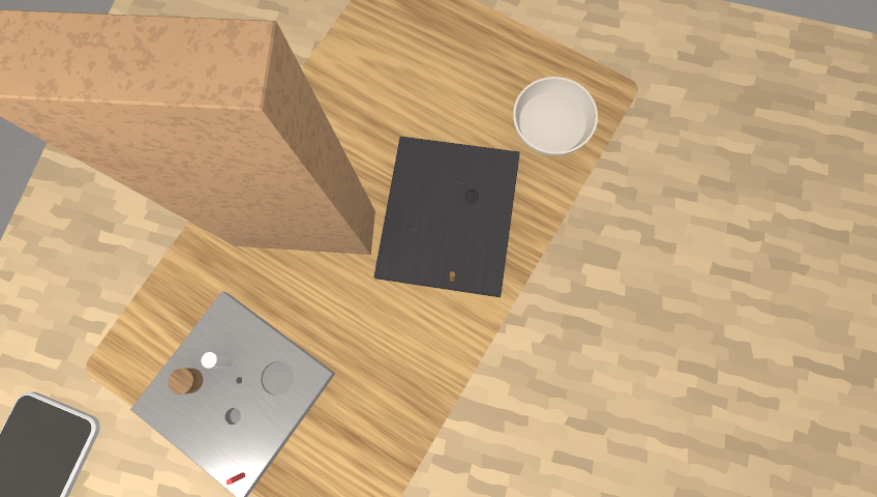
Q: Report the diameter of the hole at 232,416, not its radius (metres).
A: Approximately 0.012 m.
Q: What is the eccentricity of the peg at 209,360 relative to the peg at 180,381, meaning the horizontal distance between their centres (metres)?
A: Approximately 0.029 m.
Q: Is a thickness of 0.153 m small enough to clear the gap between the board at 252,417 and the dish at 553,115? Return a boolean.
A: True
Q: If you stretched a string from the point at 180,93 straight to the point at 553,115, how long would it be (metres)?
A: Approximately 0.320 m.
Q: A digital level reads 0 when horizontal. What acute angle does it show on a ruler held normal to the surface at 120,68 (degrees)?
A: Approximately 90°.
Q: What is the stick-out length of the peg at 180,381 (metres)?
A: Approximately 0.015 m.
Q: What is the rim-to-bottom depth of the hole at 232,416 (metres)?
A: Approximately 0.009 m.
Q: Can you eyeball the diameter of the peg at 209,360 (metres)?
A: Approximately 0.011 m.
